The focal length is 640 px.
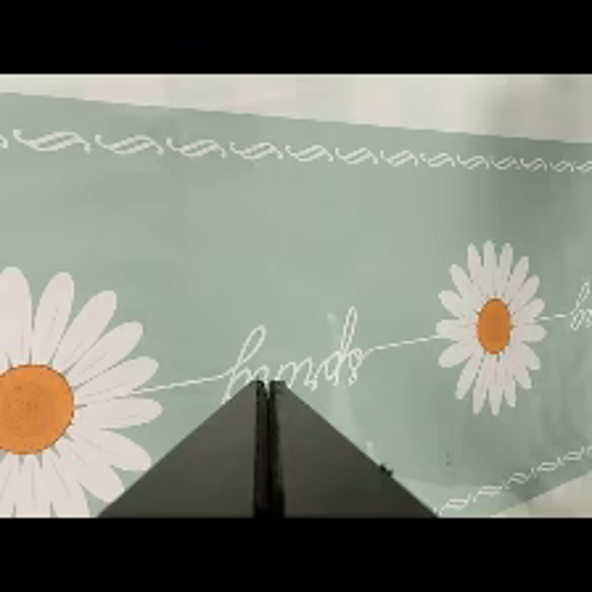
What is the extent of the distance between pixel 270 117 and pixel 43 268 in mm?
144

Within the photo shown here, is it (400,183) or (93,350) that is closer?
(93,350)

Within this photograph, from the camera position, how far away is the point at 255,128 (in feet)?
1.08

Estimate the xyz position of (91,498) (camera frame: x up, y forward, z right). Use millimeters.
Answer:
(-85, 280, -81)

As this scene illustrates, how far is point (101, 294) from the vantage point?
28.3cm

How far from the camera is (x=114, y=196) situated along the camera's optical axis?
11.28 inches

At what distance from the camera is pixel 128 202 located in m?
0.29

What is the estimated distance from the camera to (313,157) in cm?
35.1

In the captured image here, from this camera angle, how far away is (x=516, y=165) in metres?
0.45

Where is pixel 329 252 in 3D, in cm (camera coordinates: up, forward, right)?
(3.0, 35.6, 3.0)

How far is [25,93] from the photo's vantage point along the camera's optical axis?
265mm

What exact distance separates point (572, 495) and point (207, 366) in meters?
0.34

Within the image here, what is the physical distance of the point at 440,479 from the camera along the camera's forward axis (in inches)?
16.09

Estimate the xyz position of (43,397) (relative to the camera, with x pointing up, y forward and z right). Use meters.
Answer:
(-0.039, 0.268, -0.098)

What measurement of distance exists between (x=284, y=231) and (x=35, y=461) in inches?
6.53

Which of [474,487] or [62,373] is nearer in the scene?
[62,373]

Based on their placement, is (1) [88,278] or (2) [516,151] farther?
(2) [516,151]

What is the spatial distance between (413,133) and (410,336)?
0.13 m

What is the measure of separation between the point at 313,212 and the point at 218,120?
0.07m

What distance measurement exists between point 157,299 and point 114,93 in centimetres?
9.6

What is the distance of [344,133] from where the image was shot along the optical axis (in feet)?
1.20
